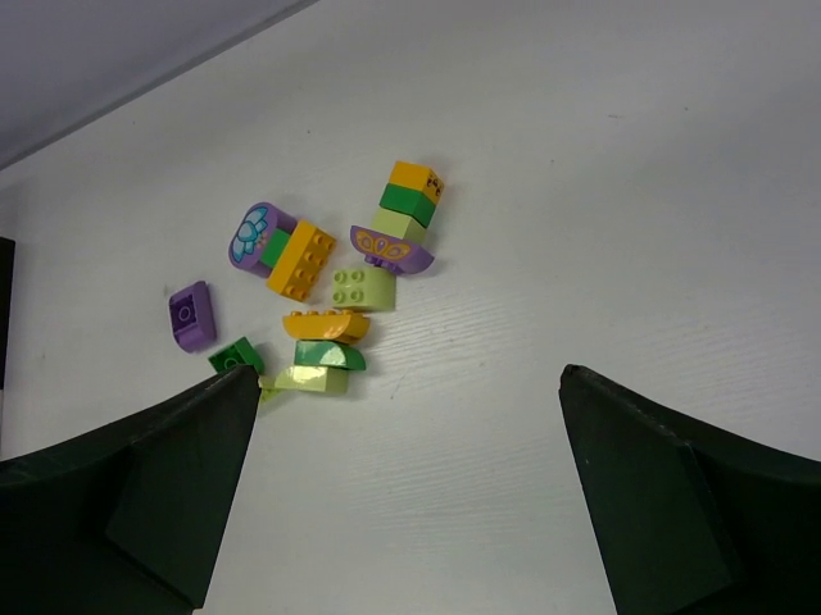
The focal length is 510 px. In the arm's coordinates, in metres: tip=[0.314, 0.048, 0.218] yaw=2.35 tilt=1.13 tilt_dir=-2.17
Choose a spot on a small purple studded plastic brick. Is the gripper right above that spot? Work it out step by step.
Small purple studded plastic brick: at (189, 306)
Going straight down, the gripper lands at: (533, 403)
Gap right in the image ≈ -0.305 m
Gap up in the image ≈ 0.092 m
Image right, in the arm's axes = (cos(yaw), sin(yaw)) = (cos(2.35), sin(2.35)) = (-0.703, 0.711)
Image up, in the arm's axes = (-sin(yaw), cos(yaw)) = (-0.711, -0.703)
Move = gap right × image right + gap up × image up = -0.305 × (-0.703, 0.711) + 0.092 × (-0.711, -0.703) = (0.149, -0.282) m
Goal = tip + move = (0.314, 0.048) + (0.149, -0.282) = (0.463, -0.234) m
Distance to move = √(0.149² + (-0.282)²) = 0.319 m
Lined up (within 0.02 m)? 0.319 ≥ 0.02, so no
